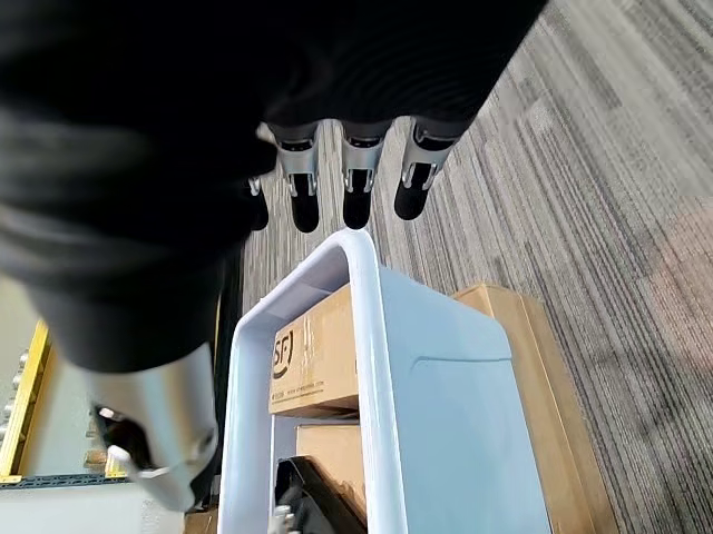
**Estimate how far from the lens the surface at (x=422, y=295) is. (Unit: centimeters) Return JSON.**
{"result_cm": 34.8}

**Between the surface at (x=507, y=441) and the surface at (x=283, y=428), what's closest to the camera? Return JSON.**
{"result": "surface at (x=507, y=441)"}

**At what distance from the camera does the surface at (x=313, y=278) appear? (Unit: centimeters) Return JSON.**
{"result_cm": 40.0}

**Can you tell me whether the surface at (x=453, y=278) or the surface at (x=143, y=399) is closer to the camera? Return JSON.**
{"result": "surface at (x=143, y=399)"}

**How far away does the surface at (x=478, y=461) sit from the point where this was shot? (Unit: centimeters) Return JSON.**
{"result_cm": 31.8}

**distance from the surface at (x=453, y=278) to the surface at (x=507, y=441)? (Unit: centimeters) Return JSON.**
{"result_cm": 37.6}

